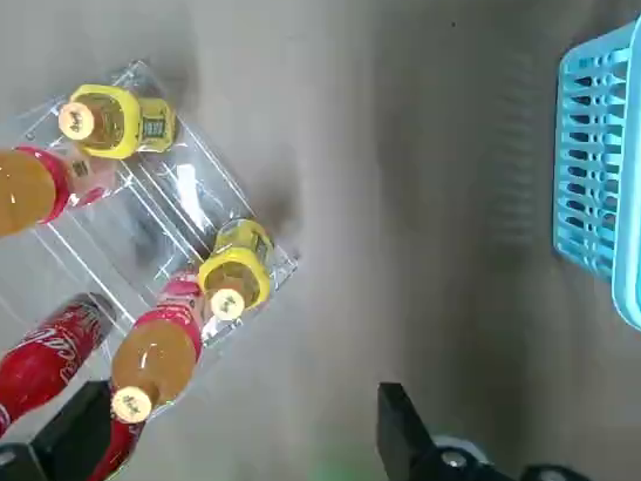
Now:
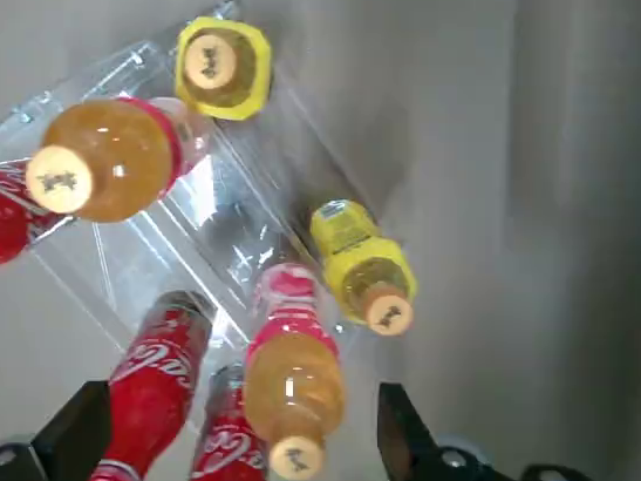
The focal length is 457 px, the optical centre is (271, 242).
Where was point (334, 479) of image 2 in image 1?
[259, 469]
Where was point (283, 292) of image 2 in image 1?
[170, 293]
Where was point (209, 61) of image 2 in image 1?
[74, 120]
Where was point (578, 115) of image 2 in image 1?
[435, 145]
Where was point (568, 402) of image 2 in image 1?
[459, 394]
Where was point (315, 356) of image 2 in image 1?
[172, 337]
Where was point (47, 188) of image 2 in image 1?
out of view
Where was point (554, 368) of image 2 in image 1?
[443, 364]
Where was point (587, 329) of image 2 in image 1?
[467, 327]
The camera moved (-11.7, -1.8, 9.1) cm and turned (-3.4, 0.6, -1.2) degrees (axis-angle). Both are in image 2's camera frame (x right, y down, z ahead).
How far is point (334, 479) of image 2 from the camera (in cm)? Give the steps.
In image 1: (259, 469)
Lens distortion: small
Without the rotation = (259, 469) rotated by (3.4, -0.6, 1.2) degrees = (250, 436)
Disparity in x = 250 − 334 = -84 px
Pixels from centre = 250 − 271 = -21 px
Depth = (focal length × move right − pixels from centre × move ahead) / disparity = (457 × (-11.7) − (-21) × 9.1) / (-84) = (-5346.9 − (-191.1)) / (-84) = -5155.8 / (-84) = 61.4 cm
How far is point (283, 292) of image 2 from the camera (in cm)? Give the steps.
In image 1: (170, 293)
Lens distortion: small
Without the rotation = (170, 293) rotated by (3.4, -0.6, 1.2) degrees = (165, 264)
Disparity in x = 165 − 283 = -118 px
Pixels from centre = 165 − 271 = -106 px
Depth = (focal length × move right − pixels from centre × move ahead) / disparity = (457 × (-11.7) − (-106) × 9.1) / (-118) = (-5346.9 − (-964.6)) / (-118) = -4382.3 / (-118) = 37.1 cm
